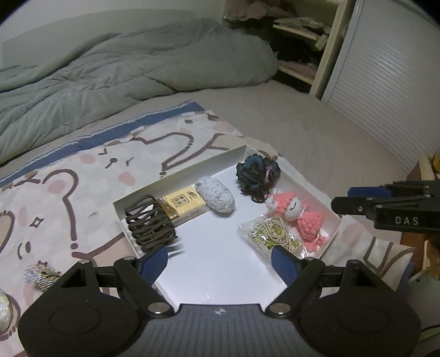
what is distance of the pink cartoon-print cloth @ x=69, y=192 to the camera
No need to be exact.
343 millimeters
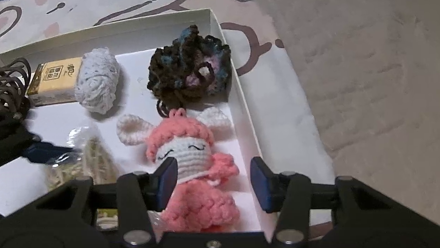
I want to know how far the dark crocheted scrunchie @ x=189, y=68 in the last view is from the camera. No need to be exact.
253 millimeters
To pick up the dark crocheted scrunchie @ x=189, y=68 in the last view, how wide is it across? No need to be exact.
92 millimeters
